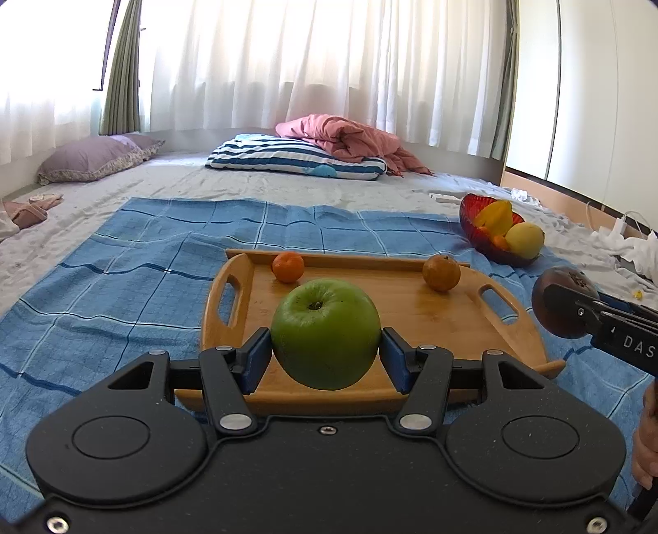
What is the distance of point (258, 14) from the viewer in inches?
48.48

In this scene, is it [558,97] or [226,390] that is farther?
[558,97]

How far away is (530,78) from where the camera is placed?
1.237 m

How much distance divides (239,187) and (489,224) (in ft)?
2.230

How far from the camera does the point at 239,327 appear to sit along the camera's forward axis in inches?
11.34

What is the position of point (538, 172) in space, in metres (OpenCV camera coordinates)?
(1.122, -0.460, 1.307)

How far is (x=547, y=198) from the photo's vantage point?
4.117ft

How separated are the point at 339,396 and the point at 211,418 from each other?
16.6 cm

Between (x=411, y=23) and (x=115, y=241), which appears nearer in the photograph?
(x=115, y=241)

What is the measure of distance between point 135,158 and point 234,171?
0.558 meters

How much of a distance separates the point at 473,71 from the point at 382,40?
24.54 inches

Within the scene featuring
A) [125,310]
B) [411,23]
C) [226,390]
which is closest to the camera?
[226,390]

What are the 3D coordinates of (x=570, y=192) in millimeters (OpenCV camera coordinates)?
(1162, -319, 1103)

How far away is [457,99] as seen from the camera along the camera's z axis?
5.146 feet

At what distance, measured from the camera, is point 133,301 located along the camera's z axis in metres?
0.300

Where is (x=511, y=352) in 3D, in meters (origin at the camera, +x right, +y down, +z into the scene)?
(0.209, 0.107, 0.292)

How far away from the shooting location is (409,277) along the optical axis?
0.429m

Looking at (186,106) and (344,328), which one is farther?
(186,106)

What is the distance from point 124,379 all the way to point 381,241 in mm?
519

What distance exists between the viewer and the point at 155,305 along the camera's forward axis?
303 mm

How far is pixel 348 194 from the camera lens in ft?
3.041

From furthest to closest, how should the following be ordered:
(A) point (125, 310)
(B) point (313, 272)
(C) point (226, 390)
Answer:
1. (B) point (313, 272)
2. (A) point (125, 310)
3. (C) point (226, 390)

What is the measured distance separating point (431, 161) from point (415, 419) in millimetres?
1884
